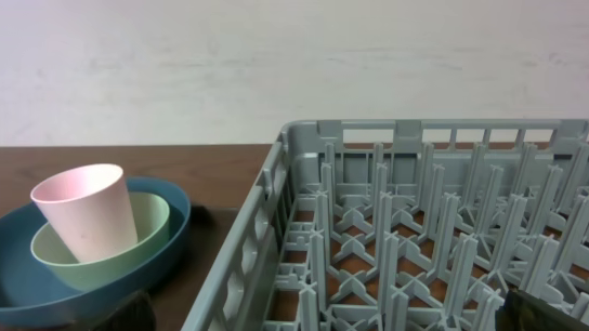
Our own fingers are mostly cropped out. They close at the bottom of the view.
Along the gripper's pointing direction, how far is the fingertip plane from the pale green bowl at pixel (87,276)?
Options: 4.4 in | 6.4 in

6.4 in

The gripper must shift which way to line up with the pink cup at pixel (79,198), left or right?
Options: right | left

left

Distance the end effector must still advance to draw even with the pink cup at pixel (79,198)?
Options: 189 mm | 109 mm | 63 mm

189 mm

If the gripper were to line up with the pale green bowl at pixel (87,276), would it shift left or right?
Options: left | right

left

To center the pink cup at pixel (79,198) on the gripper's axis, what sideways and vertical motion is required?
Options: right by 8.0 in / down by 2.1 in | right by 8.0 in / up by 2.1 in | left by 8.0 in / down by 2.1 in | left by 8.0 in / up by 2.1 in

left by 8.0 in / down by 2.1 in

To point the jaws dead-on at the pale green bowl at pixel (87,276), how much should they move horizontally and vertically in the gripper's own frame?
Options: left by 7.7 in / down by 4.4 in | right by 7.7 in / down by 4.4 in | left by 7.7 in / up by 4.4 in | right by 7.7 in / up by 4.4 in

left by 7.7 in / down by 4.4 in

